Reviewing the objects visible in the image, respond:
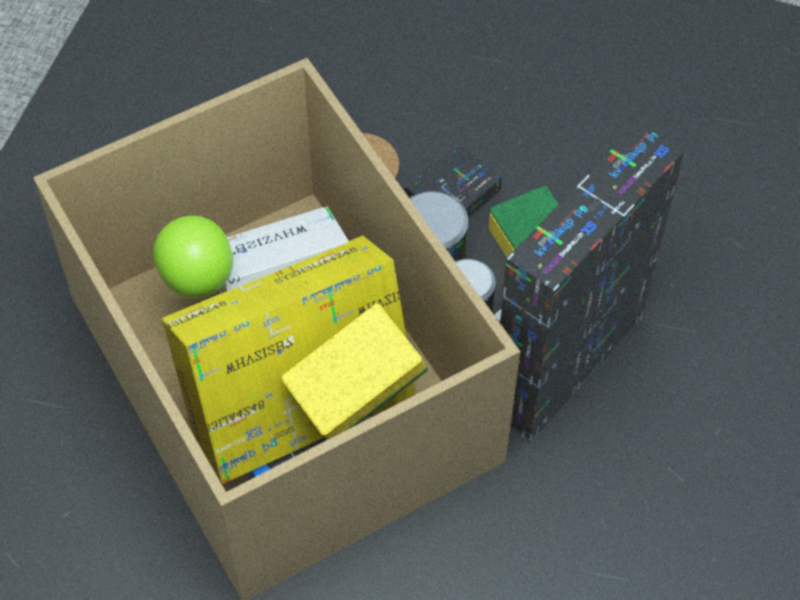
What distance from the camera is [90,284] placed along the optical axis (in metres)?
1.479

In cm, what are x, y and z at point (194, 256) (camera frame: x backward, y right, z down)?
(-150.0, -19.6, -4.2)

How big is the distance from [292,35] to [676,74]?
463 mm

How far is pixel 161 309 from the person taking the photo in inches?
66.51

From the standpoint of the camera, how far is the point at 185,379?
4.800 ft

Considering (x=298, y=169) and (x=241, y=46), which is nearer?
(x=298, y=169)

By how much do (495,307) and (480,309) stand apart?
0.262 metres

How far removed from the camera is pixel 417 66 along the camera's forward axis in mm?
1876

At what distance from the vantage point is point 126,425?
1.618m

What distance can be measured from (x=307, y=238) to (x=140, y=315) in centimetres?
22.0

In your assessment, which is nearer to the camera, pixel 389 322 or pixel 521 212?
pixel 389 322

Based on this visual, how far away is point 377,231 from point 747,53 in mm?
568

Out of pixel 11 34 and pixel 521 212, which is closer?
pixel 521 212

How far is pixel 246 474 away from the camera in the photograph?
1567 mm

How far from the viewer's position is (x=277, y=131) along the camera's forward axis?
5.404 feet

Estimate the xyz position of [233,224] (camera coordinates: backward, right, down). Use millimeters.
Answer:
(-1734, -184, -83)

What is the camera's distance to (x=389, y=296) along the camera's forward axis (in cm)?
150.0
